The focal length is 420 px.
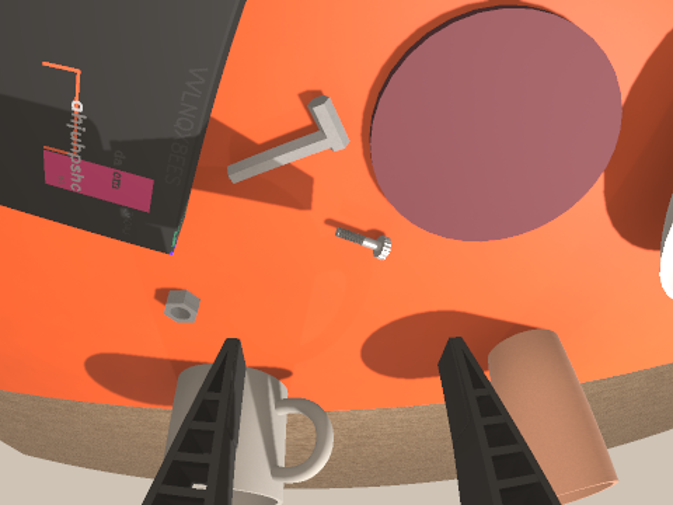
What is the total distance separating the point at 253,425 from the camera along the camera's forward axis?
228 millimetres

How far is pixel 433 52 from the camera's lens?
111 millimetres

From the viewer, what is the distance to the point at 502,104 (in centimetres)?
12.3

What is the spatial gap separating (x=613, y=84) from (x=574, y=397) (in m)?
0.159

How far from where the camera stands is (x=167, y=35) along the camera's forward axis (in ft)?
0.287

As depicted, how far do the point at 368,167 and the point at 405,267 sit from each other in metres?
0.057

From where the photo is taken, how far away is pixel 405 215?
0.516 feet

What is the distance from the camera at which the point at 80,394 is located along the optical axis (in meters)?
0.300

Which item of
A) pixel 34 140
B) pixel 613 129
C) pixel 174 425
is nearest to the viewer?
pixel 34 140

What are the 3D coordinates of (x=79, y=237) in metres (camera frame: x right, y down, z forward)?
(-0.116, -0.007, 0.166)

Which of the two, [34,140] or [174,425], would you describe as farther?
[174,425]

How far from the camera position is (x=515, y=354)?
224mm

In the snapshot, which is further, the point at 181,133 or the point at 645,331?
the point at 645,331

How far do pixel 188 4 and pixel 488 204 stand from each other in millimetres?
123

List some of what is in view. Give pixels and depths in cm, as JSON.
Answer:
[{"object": "nut", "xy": [185, 302], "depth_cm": 18.9}, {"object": "mug", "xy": [260, 435], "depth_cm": 22.7}, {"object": "bolt", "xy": [376, 244], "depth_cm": 16.6}, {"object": "hex key", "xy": [299, 146], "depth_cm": 13.2}, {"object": "cup", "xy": [551, 413], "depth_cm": 18.8}, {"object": "coaster", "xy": [495, 124], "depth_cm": 12.8}]

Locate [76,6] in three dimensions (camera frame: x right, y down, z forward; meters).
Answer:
(-0.064, -0.062, 0.078)

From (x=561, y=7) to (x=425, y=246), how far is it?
10.8cm

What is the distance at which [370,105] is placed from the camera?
0.128 metres
